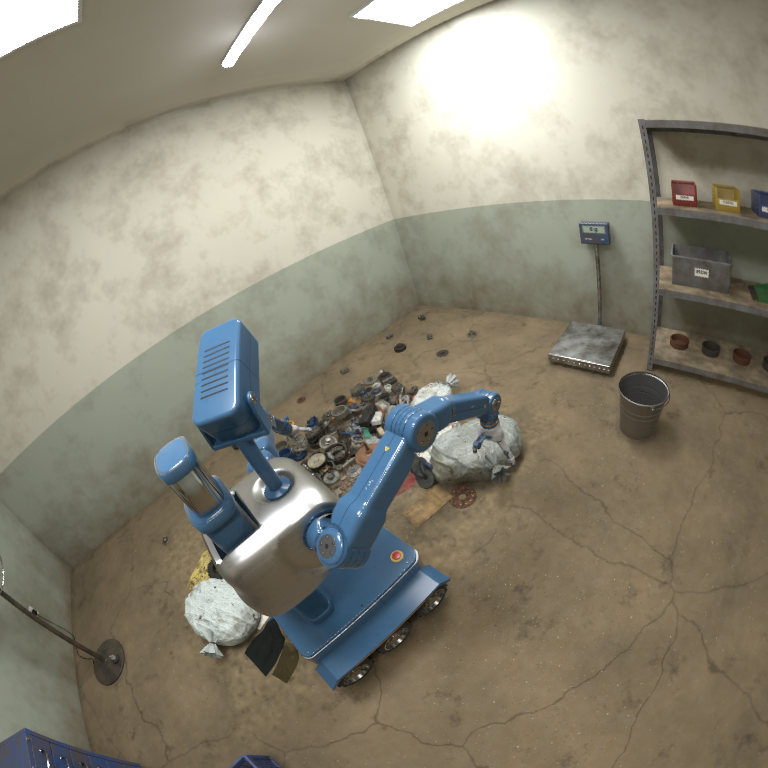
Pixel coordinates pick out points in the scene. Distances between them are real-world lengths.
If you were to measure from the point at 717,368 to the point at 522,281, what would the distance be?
1696 mm

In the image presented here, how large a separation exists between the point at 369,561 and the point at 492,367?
1.645 meters

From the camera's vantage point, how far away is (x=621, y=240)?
1.780 metres

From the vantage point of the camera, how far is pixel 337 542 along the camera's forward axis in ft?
2.220

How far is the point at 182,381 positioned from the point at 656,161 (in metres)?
3.562

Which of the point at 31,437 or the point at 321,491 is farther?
the point at 31,437

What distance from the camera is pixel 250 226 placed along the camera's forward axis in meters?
2.320

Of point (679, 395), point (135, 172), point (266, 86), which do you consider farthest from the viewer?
point (266, 86)

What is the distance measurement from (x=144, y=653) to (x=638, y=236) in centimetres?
387.7

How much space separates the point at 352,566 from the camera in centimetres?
69.2

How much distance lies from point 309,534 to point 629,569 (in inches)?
46.90

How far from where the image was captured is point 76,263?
1.522 metres

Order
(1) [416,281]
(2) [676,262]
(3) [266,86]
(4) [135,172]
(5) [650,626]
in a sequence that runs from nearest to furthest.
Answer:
(5) [650,626]
(2) [676,262]
(4) [135,172]
(3) [266,86]
(1) [416,281]

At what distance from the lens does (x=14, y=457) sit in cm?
137.3

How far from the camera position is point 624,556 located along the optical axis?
3.236 ft

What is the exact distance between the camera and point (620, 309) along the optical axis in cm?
207.0

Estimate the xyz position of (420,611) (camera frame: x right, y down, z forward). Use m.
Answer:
(0.131, 0.816, 1.032)

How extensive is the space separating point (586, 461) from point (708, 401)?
3.077 feet

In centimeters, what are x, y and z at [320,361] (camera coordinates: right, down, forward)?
(-57.5, -20.4, 304.8)

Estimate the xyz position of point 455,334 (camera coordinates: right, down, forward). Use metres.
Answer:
(0.620, -0.429, 2.895)

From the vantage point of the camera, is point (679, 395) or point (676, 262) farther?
point (679, 395)

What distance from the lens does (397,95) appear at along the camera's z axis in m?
2.203

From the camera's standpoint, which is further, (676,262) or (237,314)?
(237,314)
